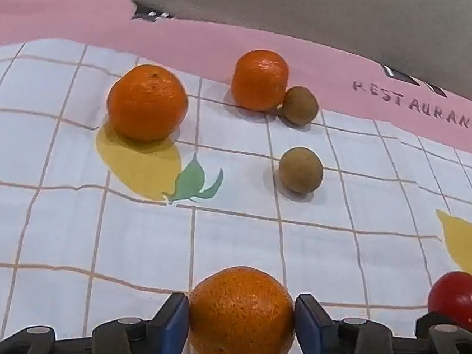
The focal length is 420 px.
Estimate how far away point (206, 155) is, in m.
0.251
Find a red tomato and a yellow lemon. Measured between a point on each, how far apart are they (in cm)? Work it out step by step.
Red tomato: pixel (460, 297), depth: about 15.7 cm
Yellow lemon: pixel (149, 168), depth: about 23.0 cm
Difference in the image plane: about 15.7 cm
Depth difference = 23.0 - 15.7 = 7.3 cm
Distance = sqrt(difference in the image plane^2 + depth difference^2) = sqrt(15.7^2 + 7.3^2) = 17.3 cm
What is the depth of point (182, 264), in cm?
20.3
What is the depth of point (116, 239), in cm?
19.7
